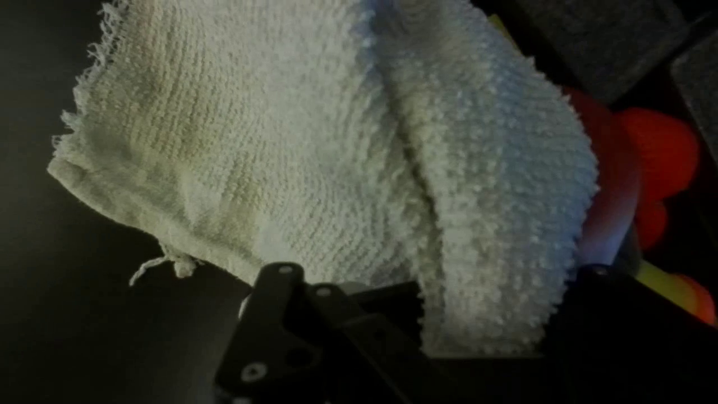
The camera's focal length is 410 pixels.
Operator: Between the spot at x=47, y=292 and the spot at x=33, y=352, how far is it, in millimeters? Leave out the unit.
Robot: 40
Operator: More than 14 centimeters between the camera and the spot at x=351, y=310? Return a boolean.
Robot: false
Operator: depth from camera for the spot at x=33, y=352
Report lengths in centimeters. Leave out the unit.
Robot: 23.2
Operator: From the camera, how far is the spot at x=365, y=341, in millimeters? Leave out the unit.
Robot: 90
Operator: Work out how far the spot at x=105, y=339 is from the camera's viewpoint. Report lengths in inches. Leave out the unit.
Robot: 9.1
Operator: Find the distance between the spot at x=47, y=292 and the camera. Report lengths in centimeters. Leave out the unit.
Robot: 22.3
